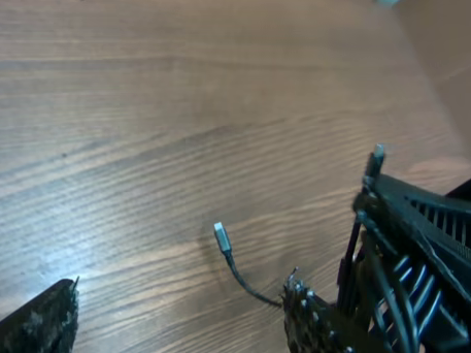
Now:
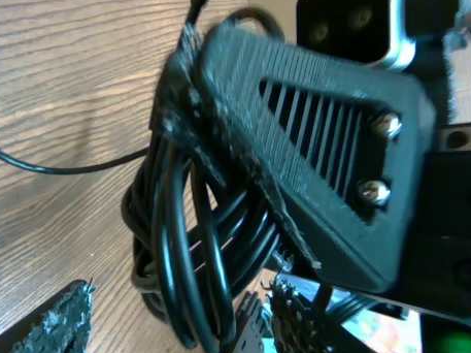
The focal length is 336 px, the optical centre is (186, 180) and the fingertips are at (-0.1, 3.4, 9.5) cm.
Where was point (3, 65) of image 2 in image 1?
[244, 187]
